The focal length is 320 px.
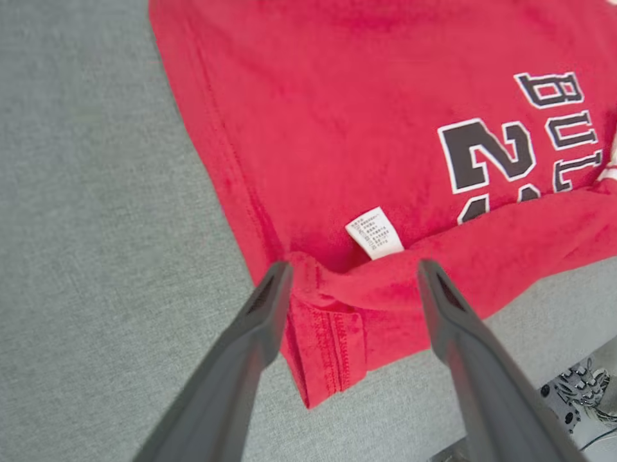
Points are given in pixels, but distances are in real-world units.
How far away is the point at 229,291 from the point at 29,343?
0.317ft

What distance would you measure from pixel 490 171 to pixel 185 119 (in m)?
0.185

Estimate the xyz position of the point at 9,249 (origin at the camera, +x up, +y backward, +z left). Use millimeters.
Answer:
(-9, -164, 143)

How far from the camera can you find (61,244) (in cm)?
16.7

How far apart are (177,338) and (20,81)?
149mm

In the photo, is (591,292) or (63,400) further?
(591,292)

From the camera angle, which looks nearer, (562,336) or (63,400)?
(63,400)

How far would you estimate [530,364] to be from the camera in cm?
22.1

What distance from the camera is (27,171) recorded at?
164mm

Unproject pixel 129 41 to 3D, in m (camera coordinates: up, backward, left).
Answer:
(0.097, -0.168, 0.091)

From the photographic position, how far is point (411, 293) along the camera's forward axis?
182 millimetres

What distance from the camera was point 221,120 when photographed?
169 mm

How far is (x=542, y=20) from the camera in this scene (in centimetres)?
20.1

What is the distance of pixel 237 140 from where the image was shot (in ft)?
0.560

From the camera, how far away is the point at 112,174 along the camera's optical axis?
16.9 cm

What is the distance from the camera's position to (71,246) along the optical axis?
167 mm

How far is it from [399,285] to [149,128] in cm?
15.8

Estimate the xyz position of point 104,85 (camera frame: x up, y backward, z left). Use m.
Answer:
(0.074, -0.167, 0.102)

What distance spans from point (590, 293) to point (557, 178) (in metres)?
0.102

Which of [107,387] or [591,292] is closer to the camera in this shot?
[107,387]

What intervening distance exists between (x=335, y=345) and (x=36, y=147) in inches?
7.24
